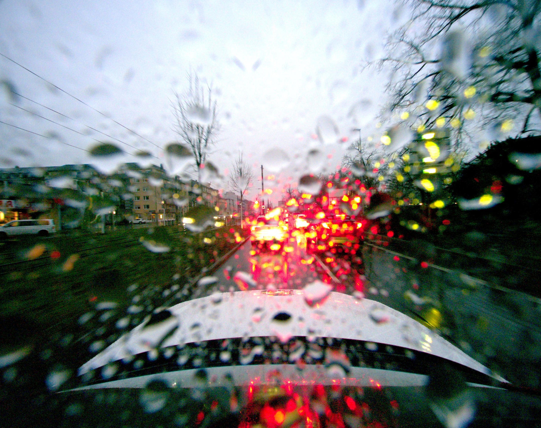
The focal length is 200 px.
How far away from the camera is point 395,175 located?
1057 centimetres

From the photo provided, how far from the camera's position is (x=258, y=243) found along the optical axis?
8871 mm

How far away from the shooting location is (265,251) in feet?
28.9

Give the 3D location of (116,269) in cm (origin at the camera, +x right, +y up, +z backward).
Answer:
(-443, -157, -571)

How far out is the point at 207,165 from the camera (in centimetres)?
883

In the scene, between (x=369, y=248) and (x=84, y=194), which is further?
(x=84, y=194)

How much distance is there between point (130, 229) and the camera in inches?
960

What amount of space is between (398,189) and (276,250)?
7.19 m

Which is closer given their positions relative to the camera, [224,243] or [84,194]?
[224,243]

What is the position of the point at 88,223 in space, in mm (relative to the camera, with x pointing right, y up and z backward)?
(-33479, -1856, -36526)

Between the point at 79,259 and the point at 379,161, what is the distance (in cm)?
1352

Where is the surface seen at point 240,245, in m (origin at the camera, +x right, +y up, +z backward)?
(-1.52, -1.45, -9.11)

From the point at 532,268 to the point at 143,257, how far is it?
11.3m

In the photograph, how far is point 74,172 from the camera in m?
63.9

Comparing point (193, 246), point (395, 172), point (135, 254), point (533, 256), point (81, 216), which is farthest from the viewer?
point (81, 216)

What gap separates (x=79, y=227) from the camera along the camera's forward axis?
3496 centimetres

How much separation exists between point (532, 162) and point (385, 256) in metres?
27.4

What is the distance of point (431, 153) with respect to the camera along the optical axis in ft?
32.5

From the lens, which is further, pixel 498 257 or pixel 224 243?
pixel 224 243

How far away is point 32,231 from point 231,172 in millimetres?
25478

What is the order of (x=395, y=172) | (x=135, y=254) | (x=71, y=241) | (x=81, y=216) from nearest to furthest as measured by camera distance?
(x=135, y=254), (x=395, y=172), (x=71, y=241), (x=81, y=216)

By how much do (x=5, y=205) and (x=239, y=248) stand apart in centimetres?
3546

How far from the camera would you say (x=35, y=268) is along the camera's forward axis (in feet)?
19.3
